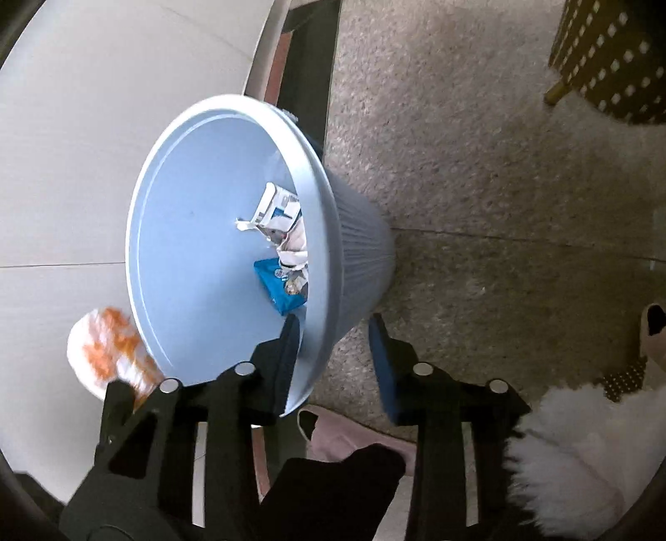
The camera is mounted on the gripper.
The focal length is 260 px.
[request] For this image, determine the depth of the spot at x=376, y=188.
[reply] about 0.366 meters
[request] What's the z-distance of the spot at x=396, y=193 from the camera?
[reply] about 0.354 meters
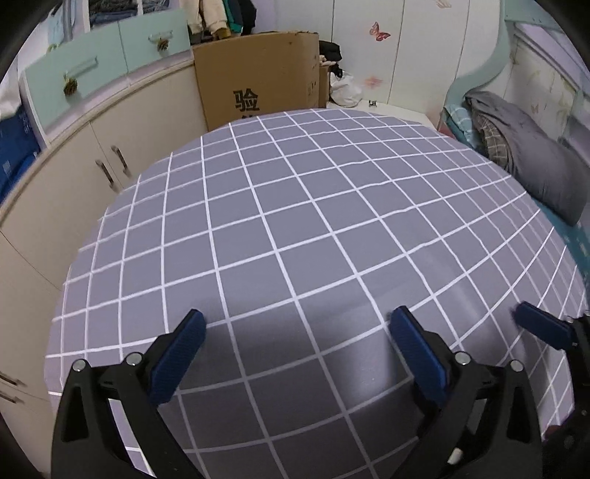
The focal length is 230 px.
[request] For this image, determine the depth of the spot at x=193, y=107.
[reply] about 0.779 meters
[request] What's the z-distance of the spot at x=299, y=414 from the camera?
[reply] about 0.085 meters
